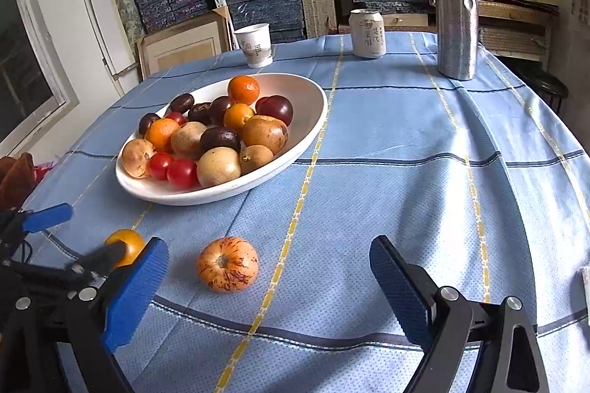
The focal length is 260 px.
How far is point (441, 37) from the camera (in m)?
0.316
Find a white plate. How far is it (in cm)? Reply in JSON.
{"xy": [305, 94], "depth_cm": 31.2}
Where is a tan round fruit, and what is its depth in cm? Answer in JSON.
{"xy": [136, 153], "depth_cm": 25.4}
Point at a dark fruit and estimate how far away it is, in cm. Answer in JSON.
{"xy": [222, 136], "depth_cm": 24.5}
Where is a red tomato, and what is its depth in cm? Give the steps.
Pixel: (160, 161)
Endpoints: (154, 178), (164, 152)
Span in pixels = √((164 − 154)² + (178 − 152)²) = 28 px
Physical span ≈ 2.9 cm
Distance from the camera = focal length × physical span ÷ span in pixels = 260 × 2.9 ÷ 28 = 26.9 cm
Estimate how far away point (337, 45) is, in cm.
51.8
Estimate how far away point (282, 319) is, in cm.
14.5
